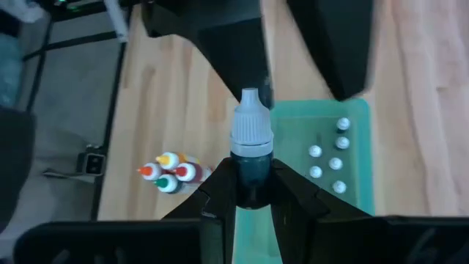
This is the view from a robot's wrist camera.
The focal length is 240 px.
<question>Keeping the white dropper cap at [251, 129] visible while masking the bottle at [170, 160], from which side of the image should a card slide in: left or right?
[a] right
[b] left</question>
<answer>b</answer>
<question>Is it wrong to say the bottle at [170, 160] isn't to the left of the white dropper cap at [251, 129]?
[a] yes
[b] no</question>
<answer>a</answer>
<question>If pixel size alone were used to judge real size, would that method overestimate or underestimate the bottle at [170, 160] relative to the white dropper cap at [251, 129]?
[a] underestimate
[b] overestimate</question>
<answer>a</answer>
